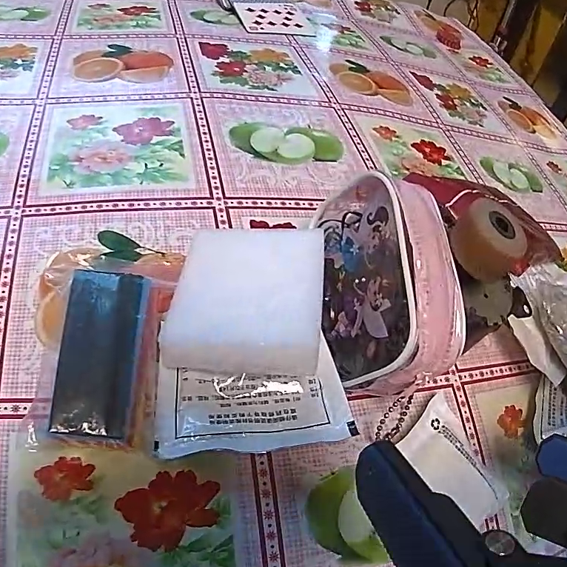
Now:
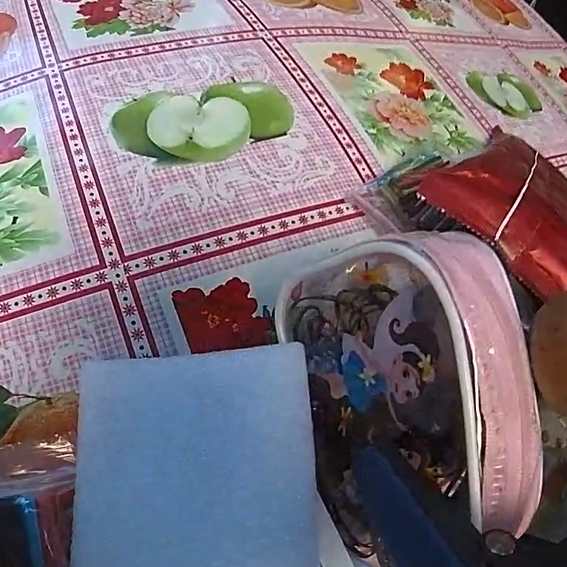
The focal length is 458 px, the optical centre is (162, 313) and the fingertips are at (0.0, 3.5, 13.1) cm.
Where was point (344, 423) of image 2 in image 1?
[341, 282]
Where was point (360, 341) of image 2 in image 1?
[352, 230]
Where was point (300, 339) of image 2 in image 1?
[321, 232]
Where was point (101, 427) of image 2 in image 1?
[202, 250]
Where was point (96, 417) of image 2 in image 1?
[200, 246]
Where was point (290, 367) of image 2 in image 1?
[314, 240]
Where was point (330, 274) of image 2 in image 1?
[341, 198]
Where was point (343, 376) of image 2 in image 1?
[342, 253]
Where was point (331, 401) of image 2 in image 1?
[334, 271]
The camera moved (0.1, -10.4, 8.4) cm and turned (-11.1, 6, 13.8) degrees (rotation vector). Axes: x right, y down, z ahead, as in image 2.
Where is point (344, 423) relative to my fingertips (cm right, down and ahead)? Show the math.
In image 1: (341, 282)
Lens distortion: large, but it has little effect on this depth
With the camera's turn undone = (341, 282) rotated by (11.1, -6, -13.8) degrees = (271, 157)
Parallax in y = 157 − 423 = -266 px
Pixels from centre = 157 − 313 = -156 px
Depth = (focal length × move down − pixels from centre × move ahead) / parallax = (458 × (-10.4) − (-156) × 8.4) / (-266) = (-4763.2 − (-1310.4)) / (-266) = -3452.8 / (-266) = 13.0 cm
Right of the camera ≈ 5.6 cm
Down from the camera ≈ 3.4 cm
From the fingertips = (right, down, depth) − fingertips = (5.6, 3.4, 13.0) − (0.0, 3.5, 13.1) = (5.6, -0.1, -0.1) cm
Between the fingers? no
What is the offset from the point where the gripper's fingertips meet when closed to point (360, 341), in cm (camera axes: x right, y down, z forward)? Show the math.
In image 1: (352, 230)
Lens distortion: too large to triangulate
Depth ≈ 11.3 cm
Right of the camera ≈ 5.2 cm
Down from the camera ≈ 0.7 cm
From the fingertips = (right, down, depth) − fingertips = (5.2, 0.7, 11.3) − (0.0, 3.5, 13.1) = (5.2, -2.8, -1.8) cm
Between the fingers? no
